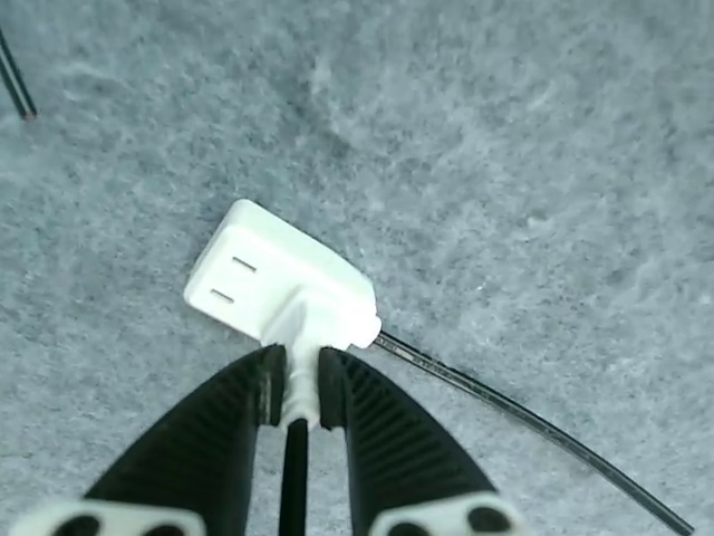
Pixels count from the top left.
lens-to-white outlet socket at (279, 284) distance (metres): 0.155
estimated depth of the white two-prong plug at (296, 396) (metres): 0.120
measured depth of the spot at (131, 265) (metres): 0.171
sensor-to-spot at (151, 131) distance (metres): 0.148
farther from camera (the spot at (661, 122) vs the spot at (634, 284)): spot at (634, 284)
